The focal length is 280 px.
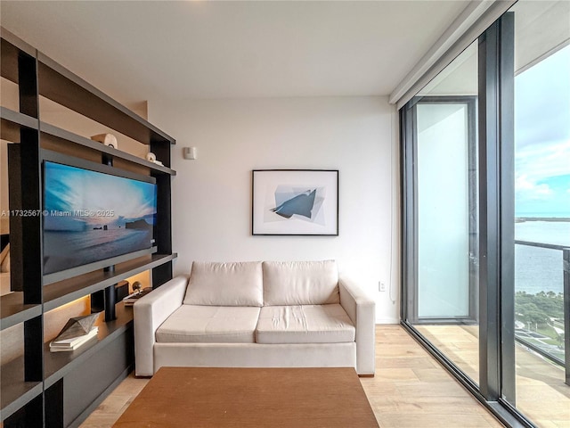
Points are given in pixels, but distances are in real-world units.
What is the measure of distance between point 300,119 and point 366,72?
85 cm

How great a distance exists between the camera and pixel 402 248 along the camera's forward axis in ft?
10.5

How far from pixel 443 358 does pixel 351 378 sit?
1421 mm

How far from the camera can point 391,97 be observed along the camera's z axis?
3.11 metres

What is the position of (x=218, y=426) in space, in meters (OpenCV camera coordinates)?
(-0.27, 0.87, 1.15)

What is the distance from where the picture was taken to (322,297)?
2795 millimetres

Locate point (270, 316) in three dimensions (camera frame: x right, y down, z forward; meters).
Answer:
(-0.13, 0.90, 2.48)

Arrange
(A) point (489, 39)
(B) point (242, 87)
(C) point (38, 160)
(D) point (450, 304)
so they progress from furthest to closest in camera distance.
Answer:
1. (B) point (242, 87)
2. (D) point (450, 304)
3. (A) point (489, 39)
4. (C) point (38, 160)

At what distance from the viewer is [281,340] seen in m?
2.19

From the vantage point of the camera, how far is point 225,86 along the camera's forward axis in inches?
114

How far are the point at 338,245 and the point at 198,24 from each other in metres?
2.43

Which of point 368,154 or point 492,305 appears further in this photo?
point 368,154

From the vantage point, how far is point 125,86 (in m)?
2.91

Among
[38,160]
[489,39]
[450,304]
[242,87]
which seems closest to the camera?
[38,160]

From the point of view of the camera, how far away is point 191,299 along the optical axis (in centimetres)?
275

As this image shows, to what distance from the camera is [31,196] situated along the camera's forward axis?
4.81 ft

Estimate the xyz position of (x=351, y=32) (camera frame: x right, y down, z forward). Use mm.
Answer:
(480, -1310, 2039)

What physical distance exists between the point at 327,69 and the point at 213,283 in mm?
2299

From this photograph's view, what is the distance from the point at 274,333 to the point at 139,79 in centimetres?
267

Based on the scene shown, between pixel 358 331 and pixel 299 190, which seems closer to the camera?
pixel 358 331

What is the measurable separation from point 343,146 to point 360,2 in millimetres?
1585

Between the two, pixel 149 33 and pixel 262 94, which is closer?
pixel 149 33

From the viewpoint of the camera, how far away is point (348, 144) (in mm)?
3225
